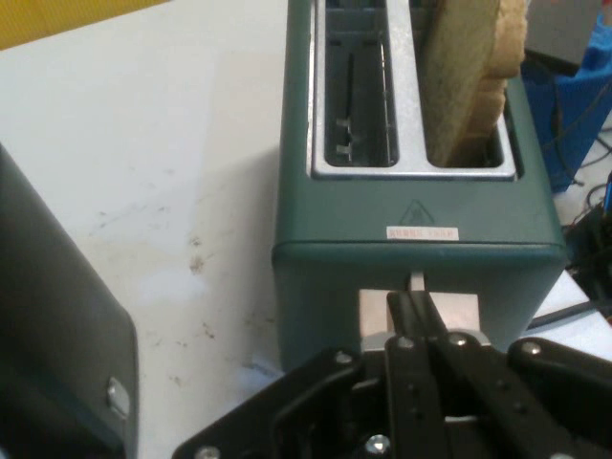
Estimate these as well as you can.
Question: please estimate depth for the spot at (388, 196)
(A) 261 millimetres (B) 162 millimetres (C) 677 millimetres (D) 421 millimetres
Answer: A

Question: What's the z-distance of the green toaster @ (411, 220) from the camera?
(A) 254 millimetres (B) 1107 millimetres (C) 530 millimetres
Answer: A

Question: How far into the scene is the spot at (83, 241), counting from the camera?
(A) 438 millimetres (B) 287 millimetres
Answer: A

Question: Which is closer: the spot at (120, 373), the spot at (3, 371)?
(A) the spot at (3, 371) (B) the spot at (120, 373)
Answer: A

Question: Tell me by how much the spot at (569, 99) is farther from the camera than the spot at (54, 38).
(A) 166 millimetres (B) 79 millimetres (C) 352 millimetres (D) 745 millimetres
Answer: C

